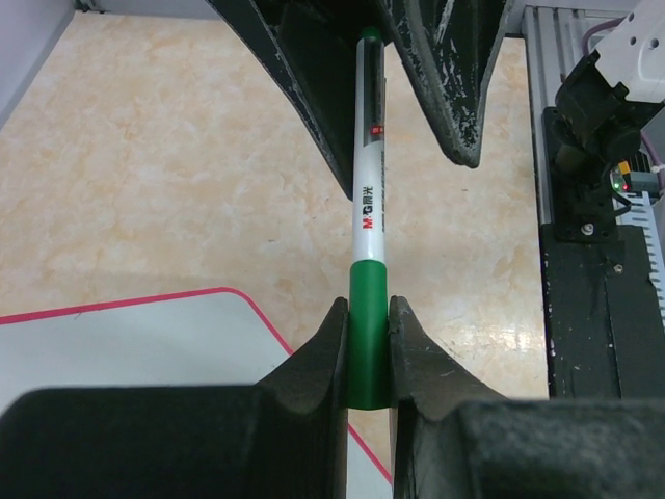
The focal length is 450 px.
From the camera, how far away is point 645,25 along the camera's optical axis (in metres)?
0.349

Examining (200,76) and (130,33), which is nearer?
(200,76)

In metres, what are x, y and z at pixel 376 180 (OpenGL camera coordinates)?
(0.015, 0.022, -0.145)

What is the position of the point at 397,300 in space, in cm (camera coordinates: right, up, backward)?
(2.0, -1.6, -13.6)

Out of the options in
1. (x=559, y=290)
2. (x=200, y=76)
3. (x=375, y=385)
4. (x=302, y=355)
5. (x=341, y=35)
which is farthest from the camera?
(x=200, y=76)

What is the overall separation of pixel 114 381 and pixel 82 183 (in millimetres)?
362

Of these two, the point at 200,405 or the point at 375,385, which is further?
the point at 375,385

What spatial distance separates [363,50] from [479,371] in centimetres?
35.4

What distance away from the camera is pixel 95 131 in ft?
2.047

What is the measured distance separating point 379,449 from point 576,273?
0.276m

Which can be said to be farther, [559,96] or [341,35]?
[559,96]

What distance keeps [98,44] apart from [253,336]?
1.841 ft

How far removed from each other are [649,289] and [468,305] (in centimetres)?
19.5

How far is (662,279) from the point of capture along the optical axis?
1.475 feet

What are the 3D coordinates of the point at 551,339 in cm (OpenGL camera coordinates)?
(22.2, -9.2, -43.7)

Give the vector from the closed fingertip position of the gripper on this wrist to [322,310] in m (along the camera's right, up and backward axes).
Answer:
(-0.023, -0.045, -0.328)

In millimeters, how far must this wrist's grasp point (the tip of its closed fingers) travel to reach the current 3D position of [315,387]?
73

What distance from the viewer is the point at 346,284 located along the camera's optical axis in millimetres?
488

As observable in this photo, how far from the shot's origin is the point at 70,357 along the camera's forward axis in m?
0.308

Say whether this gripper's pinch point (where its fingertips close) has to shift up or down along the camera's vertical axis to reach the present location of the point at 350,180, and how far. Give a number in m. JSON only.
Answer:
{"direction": "up", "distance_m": 0.043}

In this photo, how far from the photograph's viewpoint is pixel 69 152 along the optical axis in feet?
2.003

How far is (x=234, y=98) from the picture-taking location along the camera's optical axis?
0.631m

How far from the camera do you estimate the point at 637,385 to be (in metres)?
0.403

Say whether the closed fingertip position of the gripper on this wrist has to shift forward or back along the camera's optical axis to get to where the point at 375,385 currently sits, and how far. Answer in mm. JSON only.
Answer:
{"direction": "back", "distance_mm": 31}

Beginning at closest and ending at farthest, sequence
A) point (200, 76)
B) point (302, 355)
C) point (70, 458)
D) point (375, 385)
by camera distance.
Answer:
point (70, 458)
point (302, 355)
point (375, 385)
point (200, 76)

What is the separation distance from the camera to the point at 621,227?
0.480 metres

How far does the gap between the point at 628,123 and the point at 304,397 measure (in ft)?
1.491
